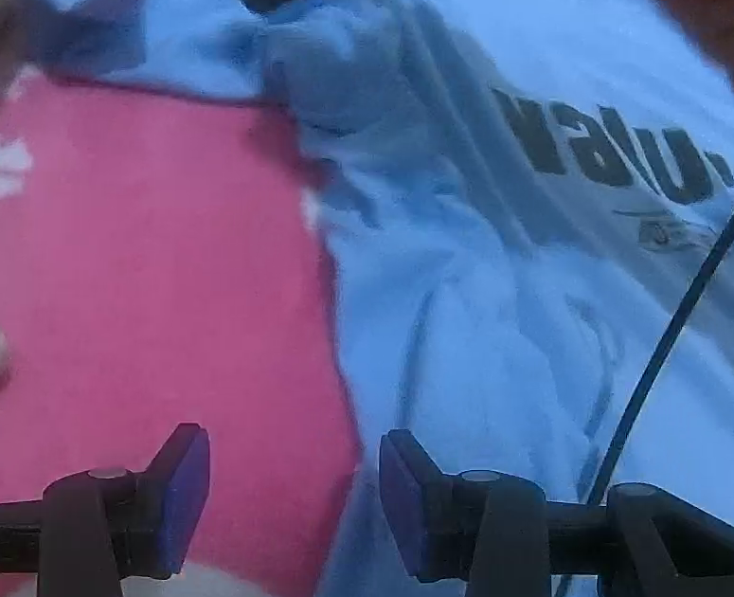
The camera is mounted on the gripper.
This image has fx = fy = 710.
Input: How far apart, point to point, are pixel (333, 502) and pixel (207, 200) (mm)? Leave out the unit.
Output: 99
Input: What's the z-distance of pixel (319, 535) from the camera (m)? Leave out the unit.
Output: 0.172
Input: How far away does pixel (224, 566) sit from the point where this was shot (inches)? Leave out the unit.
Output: 6.2
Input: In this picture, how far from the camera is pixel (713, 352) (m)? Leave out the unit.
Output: 0.251
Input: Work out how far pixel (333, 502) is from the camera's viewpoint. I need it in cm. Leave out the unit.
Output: 17.9
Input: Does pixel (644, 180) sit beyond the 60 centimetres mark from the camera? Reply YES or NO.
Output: NO
